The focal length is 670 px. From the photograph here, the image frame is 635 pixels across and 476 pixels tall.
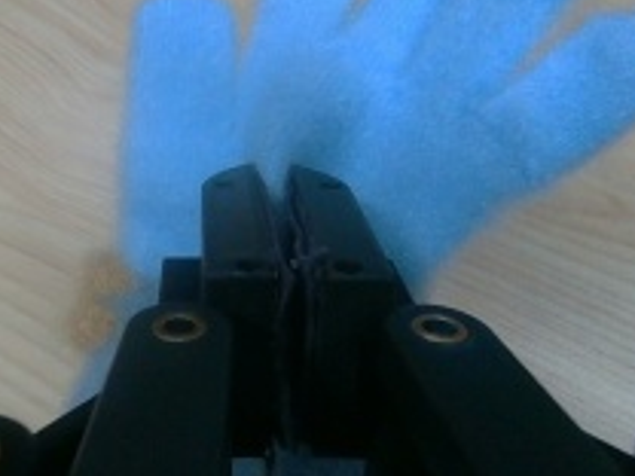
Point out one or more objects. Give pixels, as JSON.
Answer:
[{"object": "blue glove", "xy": [413, 77]}]

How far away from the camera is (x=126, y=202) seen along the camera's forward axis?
8.09 inches

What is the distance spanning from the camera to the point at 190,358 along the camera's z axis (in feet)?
0.214

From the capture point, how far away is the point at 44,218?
0.205 meters

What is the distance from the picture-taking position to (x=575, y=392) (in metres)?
0.197

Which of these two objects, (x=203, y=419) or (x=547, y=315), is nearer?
(x=203, y=419)

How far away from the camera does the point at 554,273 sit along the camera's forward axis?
0.692 feet

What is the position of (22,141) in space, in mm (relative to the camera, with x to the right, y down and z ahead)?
(-102, -33, 216)

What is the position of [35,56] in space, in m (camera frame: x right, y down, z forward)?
(-0.105, -0.068, 0.231)

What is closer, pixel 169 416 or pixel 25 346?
pixel 169 416

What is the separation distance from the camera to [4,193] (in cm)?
20.7

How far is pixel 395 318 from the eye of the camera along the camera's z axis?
0.077 m

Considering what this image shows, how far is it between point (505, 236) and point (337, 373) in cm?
14.6

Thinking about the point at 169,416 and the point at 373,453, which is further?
the point at 373,453

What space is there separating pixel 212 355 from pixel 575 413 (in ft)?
0.507

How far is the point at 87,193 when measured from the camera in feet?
0.688

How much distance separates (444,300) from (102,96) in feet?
0.438

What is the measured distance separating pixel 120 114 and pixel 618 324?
0.167 metres
